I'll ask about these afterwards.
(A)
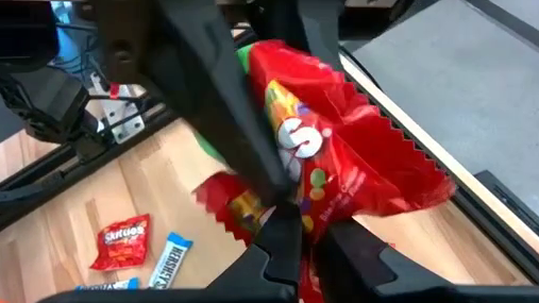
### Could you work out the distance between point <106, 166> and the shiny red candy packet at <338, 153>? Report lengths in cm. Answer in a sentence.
Point <106, 166> and the shiny red candy packet at <338, 153> sit about 55.1 centimeters from each other.

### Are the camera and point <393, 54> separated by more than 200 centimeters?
No.

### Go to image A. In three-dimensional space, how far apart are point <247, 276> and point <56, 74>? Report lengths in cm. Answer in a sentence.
Between point <247, 276> and point <56, 74>, the distance is 49.6 centimeters.

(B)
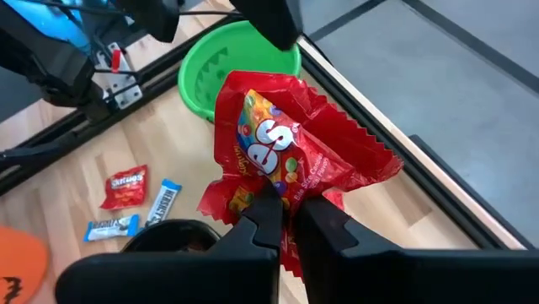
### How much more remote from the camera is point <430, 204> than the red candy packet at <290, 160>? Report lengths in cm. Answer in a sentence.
The additional distance from the camera to point <430, 204>, beyond the red candy packet at <290, 160>, is 27.9 centimeters.

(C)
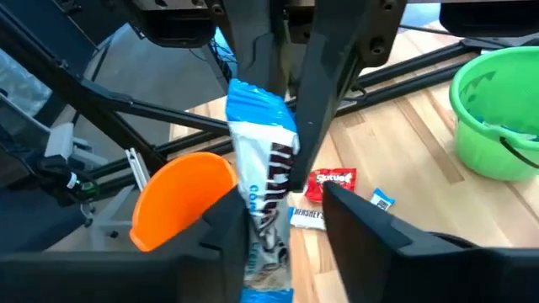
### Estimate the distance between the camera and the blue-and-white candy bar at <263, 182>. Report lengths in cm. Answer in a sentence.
The blue-and-white candy bar at <263, 182> is at a depth of 8.6 centimeters.

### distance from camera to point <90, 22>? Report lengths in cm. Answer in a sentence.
Seen from the camera, point <90, 22> lies at a depth of 299.4 centimeters.

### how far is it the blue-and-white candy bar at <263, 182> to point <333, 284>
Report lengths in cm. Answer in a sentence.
Between the blue-and-white candy bar at <263, 182> and point <333, 284>, the distance is 37.0 centimeters.

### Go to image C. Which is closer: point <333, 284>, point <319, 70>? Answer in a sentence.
For point <333, 284> versus point <319, 70>, closer to the camera is point <319, 70>.

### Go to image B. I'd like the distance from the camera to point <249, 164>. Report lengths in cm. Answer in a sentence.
The depth of point <249, 164> is 10.6 centimeters.

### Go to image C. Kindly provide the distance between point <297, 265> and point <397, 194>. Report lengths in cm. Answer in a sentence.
Measured in 3D, the distance from point <297, 265> to point <397, 194> is 19.5 centimeters.

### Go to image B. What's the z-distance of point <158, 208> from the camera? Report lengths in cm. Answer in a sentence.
The estimated depth of point <158, 208> from the camera is 43.6 centimeters.

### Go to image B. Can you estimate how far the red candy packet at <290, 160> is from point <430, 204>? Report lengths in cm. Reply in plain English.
Straight-line distance, point <430, 204> to the red candy packet at <290, 160>: 35.7 centimeters.

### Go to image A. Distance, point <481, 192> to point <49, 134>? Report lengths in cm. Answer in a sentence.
Between point <481, 192> and point <49, 134>, the distance is 55.8 centimeters.

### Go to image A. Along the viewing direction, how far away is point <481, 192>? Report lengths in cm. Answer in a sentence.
The distance between the camera and point <481, 192> comes out to 38.7 centimeters.

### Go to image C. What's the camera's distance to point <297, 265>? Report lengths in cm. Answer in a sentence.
Measured from the camera, point <297, 265> is 42.3 centimeters away.

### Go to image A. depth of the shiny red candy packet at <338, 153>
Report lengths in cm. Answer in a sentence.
The shiny red candy packet at <338, 153> sits 9.0 centimeters from the camera.

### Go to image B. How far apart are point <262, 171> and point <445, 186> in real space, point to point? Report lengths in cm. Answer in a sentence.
distance from point <262, 171> to point <445, 186> is roughly 36.0 centimeters

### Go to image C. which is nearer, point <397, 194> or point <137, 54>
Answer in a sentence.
When point <397, 194> and point <137, 54> are compared by distance to the camera, the closer is point <397, 194>.

